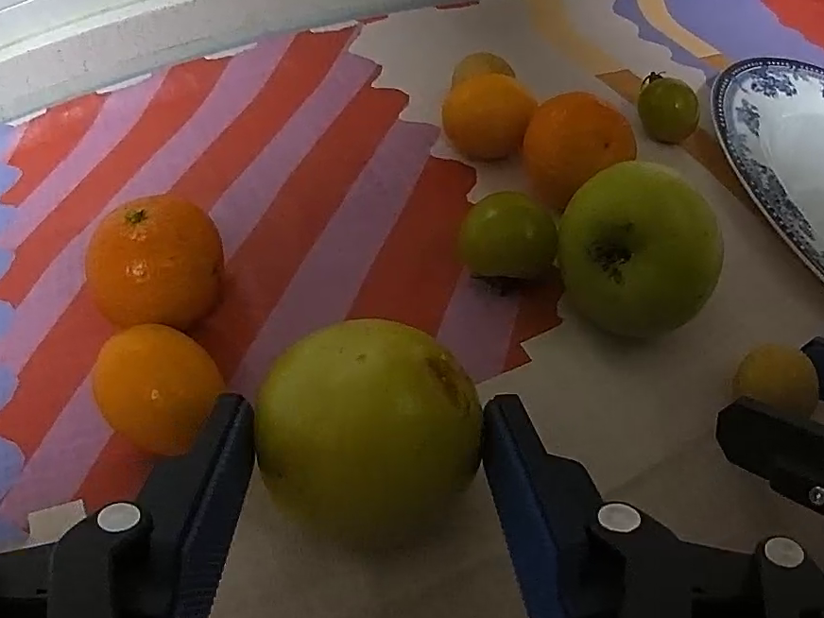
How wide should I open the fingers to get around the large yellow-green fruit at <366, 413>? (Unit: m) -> 0.04 meters.
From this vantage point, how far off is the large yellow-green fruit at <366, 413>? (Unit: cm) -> 10 centimeters.
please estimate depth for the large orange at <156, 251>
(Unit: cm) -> 15 centimeters.
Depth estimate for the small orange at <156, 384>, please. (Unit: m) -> 0.13 meters.
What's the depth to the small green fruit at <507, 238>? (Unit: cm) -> 16 centimeters.
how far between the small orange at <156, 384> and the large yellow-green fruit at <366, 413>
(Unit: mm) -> 58 millimeters.
